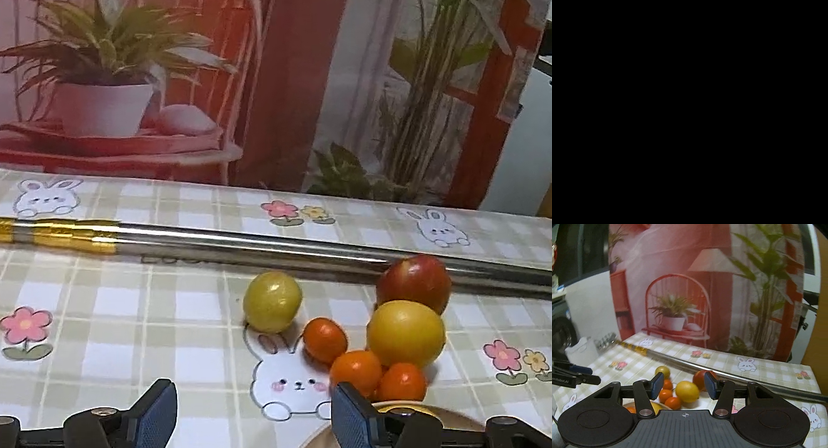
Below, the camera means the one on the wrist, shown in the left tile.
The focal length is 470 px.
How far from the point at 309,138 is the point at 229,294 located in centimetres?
39.9

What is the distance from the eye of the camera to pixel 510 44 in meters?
0.682

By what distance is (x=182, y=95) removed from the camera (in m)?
0.628

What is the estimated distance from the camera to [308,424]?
0.926 ft

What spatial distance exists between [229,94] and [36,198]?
12.42 inches

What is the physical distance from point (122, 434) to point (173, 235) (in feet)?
0.996

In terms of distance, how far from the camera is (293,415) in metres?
0.287

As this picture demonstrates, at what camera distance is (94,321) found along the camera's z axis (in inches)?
12.58

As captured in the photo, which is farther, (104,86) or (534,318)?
(104,86)

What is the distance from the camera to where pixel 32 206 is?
0.424m

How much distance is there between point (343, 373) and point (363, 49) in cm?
50.8

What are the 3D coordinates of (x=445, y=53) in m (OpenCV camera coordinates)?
(0.267, -0.274, 0.674)

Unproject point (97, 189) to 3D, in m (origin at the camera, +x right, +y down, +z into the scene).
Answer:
(-0.188, -0.039, 0.471)

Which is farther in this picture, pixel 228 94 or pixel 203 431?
pixel 228 94

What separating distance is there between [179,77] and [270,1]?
16.2cm

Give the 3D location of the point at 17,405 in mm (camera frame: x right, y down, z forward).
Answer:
(-162, 110, 245)

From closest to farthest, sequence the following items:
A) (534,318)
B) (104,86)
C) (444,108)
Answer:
(534,318) < (104,86) < (444,108)

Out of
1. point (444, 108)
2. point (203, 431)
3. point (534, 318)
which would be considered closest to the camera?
point (203, 431)

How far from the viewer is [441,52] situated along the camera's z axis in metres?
0.671

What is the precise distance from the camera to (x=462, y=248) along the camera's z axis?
1.692ft

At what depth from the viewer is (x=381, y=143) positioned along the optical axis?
0.743 m

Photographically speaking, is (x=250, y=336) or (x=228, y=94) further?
(x=228, y=94)

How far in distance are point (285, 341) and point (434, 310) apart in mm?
125
